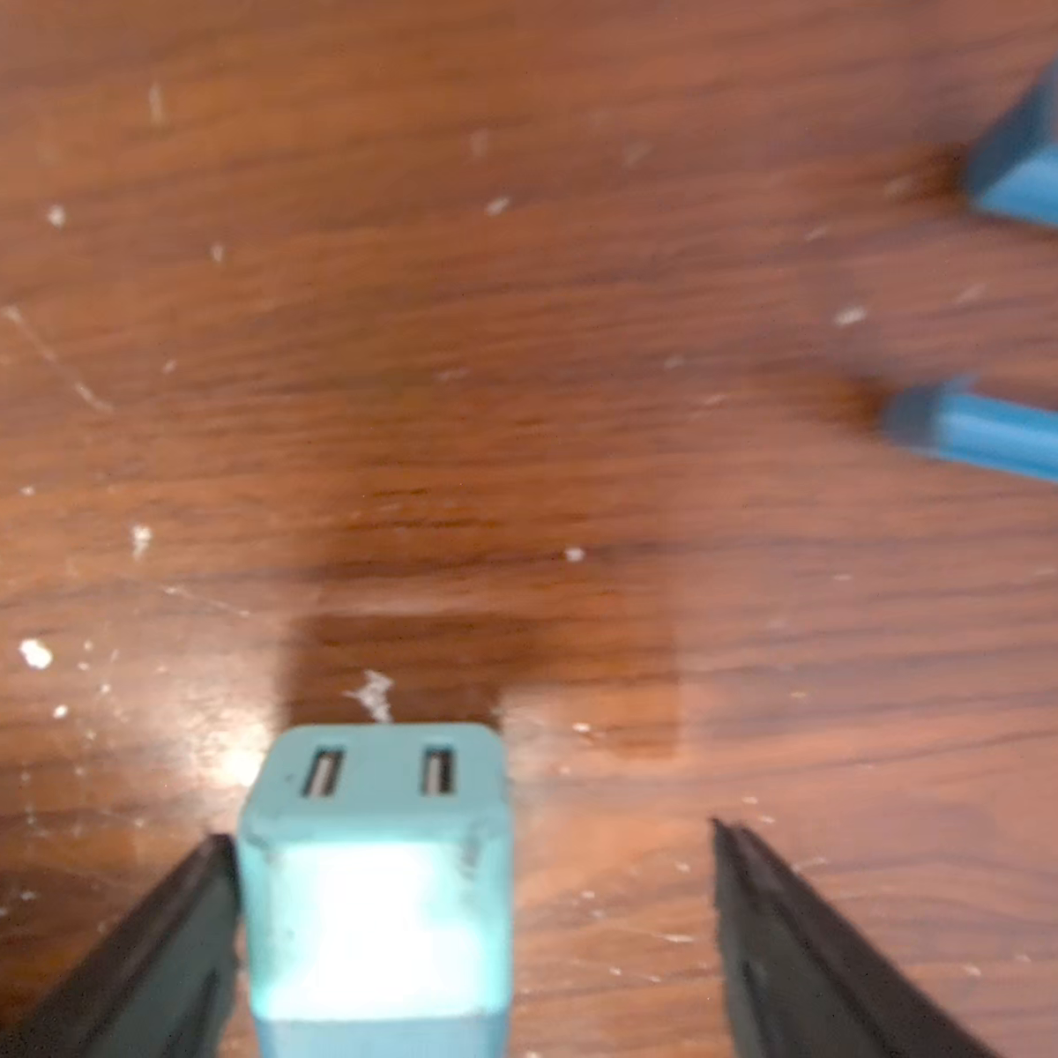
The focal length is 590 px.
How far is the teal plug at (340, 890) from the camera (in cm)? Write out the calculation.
Real span: about 3.6 cm
Opposite edges: (242, 890), (510, 890)
Span in the image = 510 - 242 = 268 px
Distance = focal length * real span / span in the image = 590 * 3.6 / 268 = 7.9 cm
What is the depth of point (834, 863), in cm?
12.0
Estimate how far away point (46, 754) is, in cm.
11.0
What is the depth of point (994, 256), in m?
0.09
